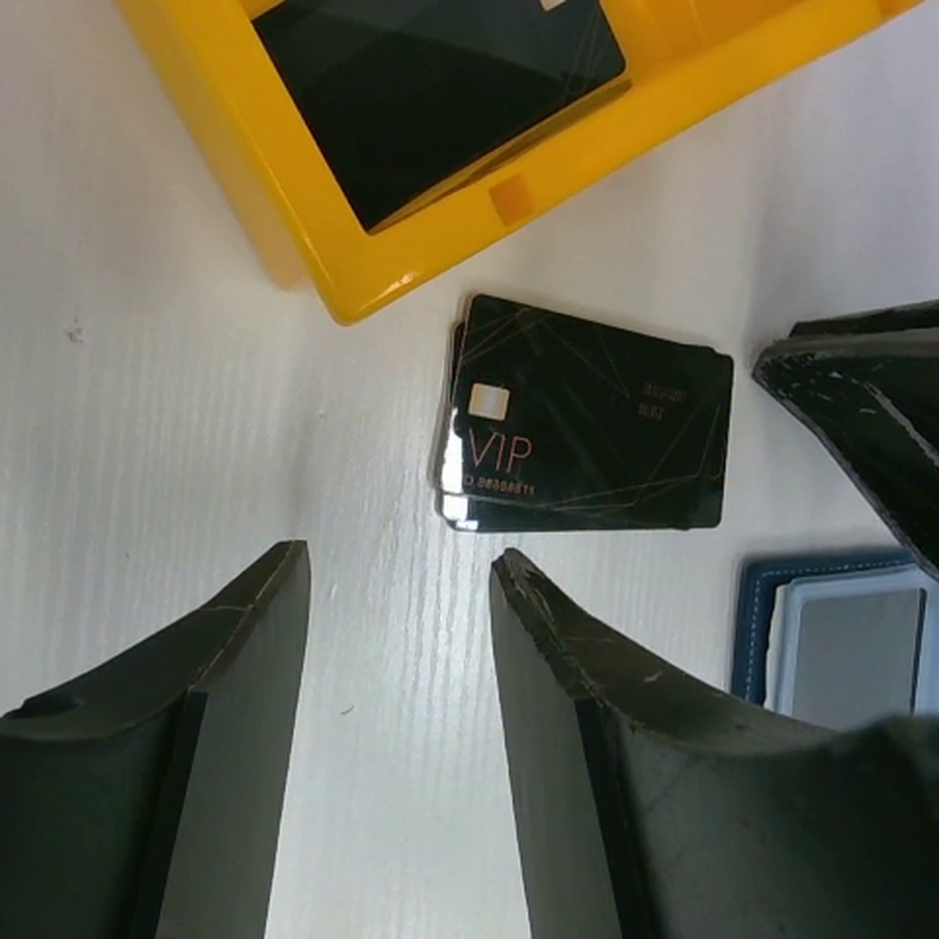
### If the image were mirrored left to right before planning, on which side, left or right, would the yellow-orange plastic bin @ (225, 73) appear?
right

### Which border of the image, right or left, is nearer to the yellow-orange plastic bin @ (225, 73)?
left

